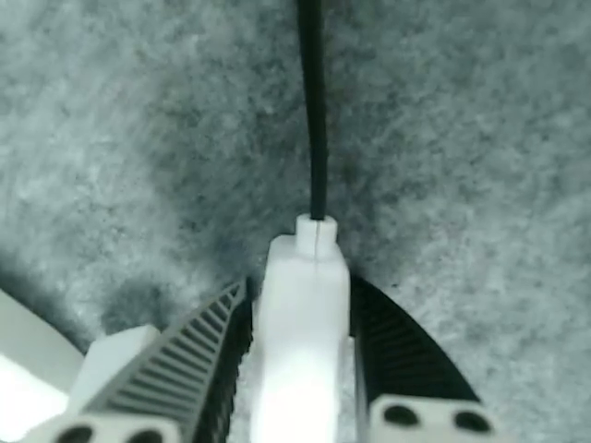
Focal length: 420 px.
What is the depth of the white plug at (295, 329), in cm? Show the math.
Real span ≈ 2.3 cm
Edges: (257, 327), (349, 332)
Span in the image = sqrt((349 - 257)^2 + (332 - 327)^2) = 92 px
Depth = focal length * real span / span in the image = 420 * 2.3 / 92 = 10.5 cm
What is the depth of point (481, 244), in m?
0.116
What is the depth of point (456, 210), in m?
0.112
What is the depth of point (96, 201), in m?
0.104
